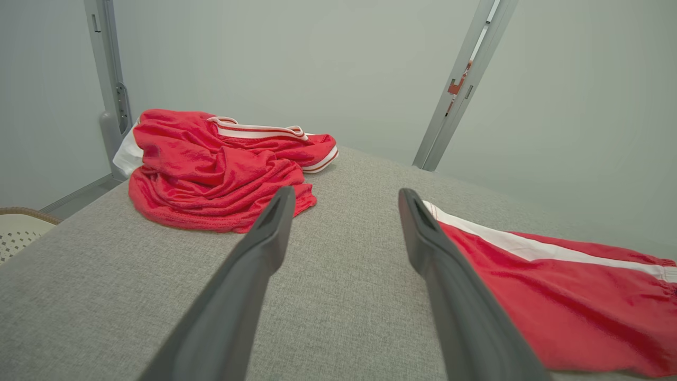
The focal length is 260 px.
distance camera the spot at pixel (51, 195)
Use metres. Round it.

0.55 metres

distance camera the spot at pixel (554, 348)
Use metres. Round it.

0.19 metres

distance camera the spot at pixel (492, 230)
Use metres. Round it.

0.30 metres

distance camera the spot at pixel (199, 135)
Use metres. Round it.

0.30 metres

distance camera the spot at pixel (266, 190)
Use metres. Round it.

0.27 metres

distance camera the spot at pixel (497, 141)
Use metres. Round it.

0.71 metres

